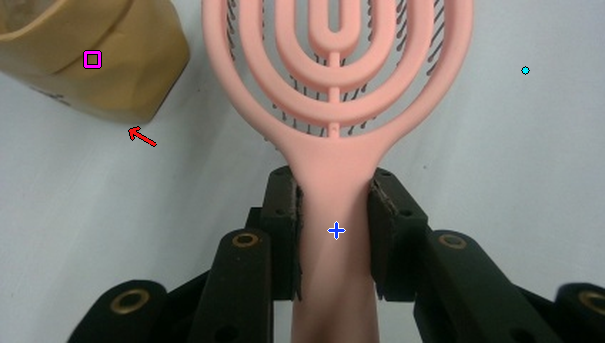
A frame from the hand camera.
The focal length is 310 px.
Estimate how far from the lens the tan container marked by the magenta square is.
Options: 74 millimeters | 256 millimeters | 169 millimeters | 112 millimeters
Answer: 112 millimeters
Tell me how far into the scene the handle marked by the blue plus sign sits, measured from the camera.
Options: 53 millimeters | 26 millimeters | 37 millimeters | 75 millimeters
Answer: 75 millimeters
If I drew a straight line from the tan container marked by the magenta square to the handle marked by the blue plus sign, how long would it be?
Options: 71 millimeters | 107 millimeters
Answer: 107 millimeters
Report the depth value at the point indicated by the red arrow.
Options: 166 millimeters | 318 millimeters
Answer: 166 millimeters
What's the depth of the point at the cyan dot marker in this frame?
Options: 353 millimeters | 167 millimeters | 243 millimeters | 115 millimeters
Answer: 167 millimeters
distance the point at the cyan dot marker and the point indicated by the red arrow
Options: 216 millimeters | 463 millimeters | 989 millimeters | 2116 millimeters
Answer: 216 millimeters
